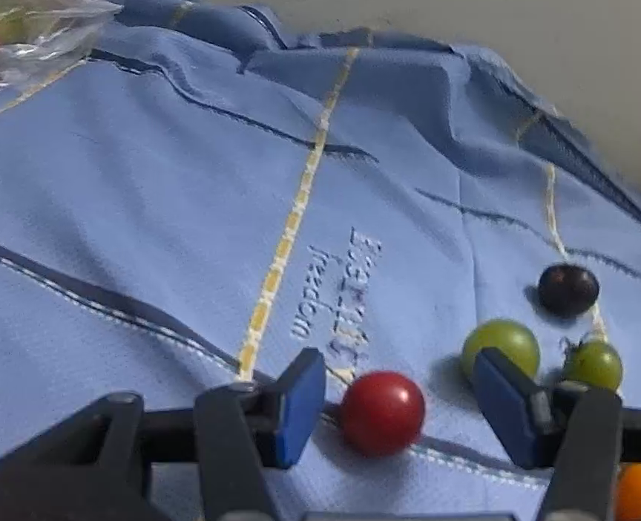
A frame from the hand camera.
### Could you check if the spot at (207, 73) is closer to the camera than 70 cm? Answer yes or no.
Yes

### Distance of the spot at (355, 343) from the lens?
Approximately 20.0 cm

### Find the real distance, not the image one, between the spot at (317, 67) and the spot at (325, 260).
Approximately 16.5 cm

